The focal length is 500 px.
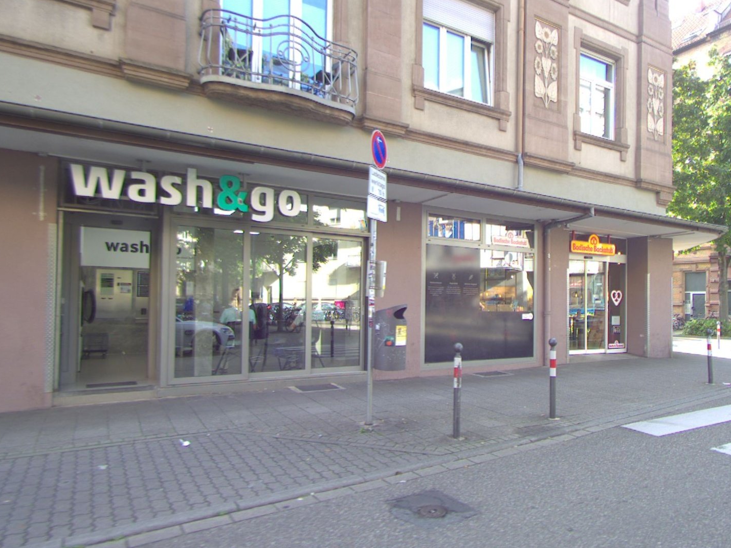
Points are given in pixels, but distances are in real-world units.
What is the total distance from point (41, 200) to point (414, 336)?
5688mm

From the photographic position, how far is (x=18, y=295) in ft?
20.5

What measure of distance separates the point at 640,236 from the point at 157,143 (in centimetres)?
1109

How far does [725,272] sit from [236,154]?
3435cm

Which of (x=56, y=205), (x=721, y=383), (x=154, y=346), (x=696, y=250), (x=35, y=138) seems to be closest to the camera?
(x=35, y=138)

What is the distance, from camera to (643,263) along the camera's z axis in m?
12.1

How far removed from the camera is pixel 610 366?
31.4 ft

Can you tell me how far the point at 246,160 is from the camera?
21.9 ft

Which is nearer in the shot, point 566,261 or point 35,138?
point 35,138

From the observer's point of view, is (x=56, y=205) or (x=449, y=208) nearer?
(x=56, y=205)

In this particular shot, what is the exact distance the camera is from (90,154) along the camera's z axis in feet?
21.7

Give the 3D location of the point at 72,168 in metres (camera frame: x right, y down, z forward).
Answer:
(-3.39, -1.17, 6.16)

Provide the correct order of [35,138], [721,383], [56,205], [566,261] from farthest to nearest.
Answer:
1. [566,261]
2. [721,383]
3. [56,205]
4. [35,138]

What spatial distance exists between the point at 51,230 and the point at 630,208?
38.8 ft

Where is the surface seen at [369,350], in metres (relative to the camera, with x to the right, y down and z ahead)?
(0.05, 0.82, 5.61)

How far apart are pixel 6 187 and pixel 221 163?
2429 mm

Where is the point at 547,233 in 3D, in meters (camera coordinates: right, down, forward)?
(3.86, -0.82, 10.46)

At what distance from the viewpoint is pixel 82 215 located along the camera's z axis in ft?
24.0

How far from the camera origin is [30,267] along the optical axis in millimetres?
6352

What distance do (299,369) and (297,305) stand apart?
0.96m

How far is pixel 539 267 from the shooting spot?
10334 millimetres

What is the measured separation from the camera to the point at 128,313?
447 inches

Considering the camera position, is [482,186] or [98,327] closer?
[482,186]
